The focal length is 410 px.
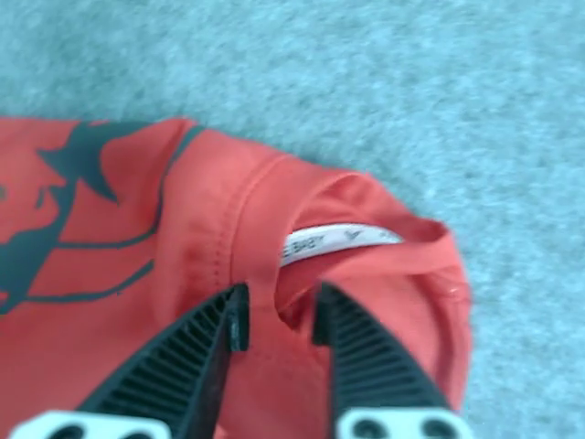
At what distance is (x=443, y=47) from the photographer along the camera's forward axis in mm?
167

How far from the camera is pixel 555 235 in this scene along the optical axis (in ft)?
0.498

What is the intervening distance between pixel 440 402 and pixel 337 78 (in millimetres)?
125

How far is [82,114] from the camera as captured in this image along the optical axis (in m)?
0.166

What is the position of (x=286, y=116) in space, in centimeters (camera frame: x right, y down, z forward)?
(0.0, -3.9, 16.3)

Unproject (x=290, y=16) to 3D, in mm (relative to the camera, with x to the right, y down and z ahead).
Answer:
(1, -82, 171)

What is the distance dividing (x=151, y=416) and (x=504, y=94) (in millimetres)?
162

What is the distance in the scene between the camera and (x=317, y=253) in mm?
132

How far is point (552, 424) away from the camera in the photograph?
14.1 centimetres

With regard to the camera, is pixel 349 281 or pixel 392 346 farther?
pixel 349 281

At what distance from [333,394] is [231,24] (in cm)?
14.8

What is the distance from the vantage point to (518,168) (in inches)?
6.16

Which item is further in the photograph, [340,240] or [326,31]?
[326,31]

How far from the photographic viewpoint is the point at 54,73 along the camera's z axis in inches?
6.72

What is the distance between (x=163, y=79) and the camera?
6.62 inches

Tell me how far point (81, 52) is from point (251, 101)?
7.4 cm
